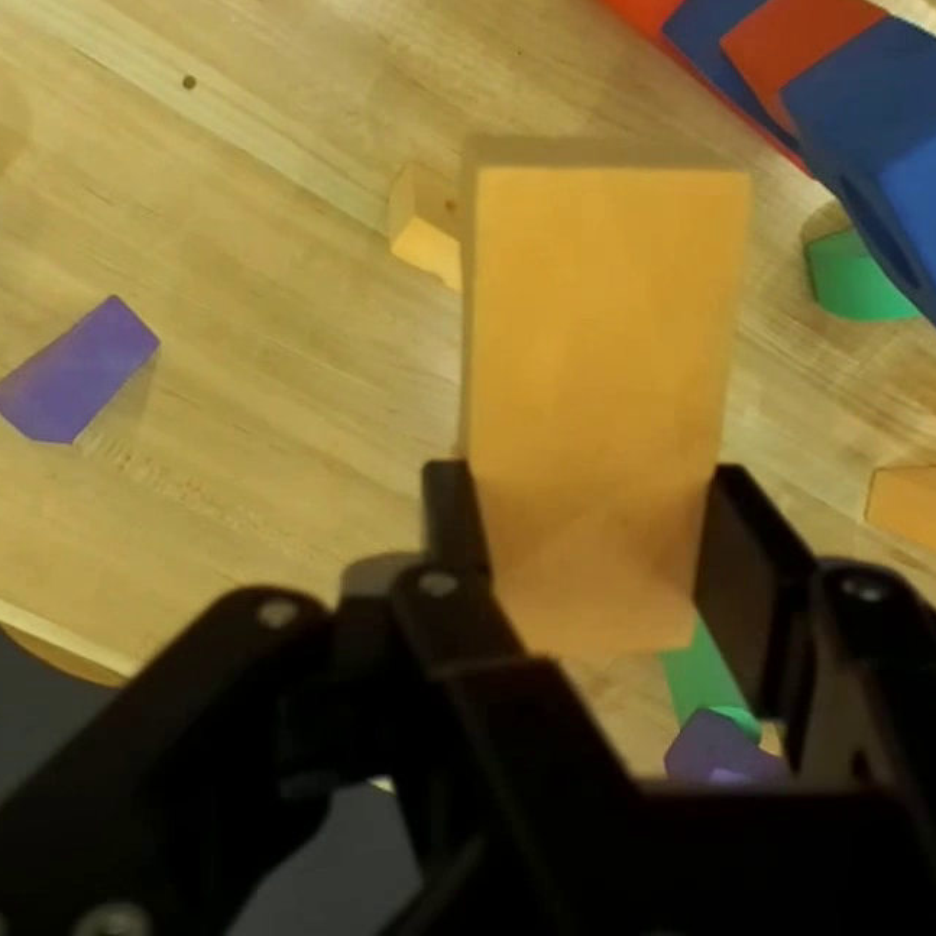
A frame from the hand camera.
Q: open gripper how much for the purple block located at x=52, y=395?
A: 4.3 centimeters
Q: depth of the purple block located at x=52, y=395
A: 56.3 centimeters
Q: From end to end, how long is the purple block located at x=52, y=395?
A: 9.0 centimeters
